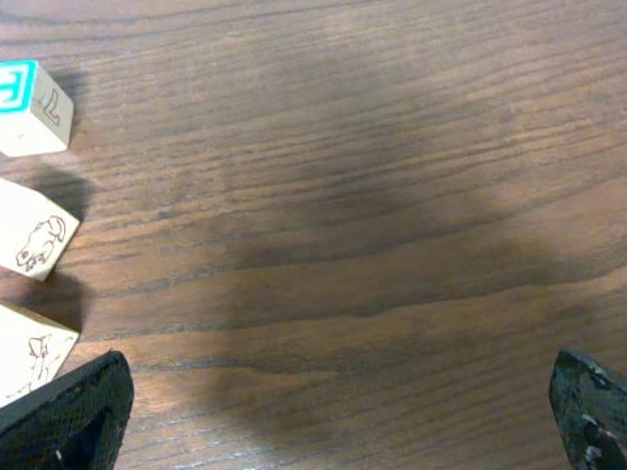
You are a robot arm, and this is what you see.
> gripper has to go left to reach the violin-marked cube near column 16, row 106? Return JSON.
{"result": true}
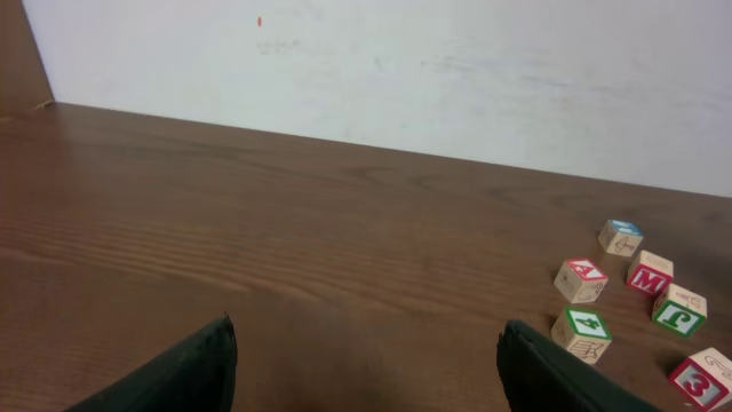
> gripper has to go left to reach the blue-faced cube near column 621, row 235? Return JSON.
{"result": false}
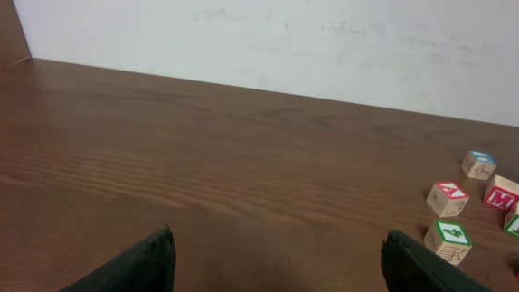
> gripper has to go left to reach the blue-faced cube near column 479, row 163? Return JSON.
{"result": false}
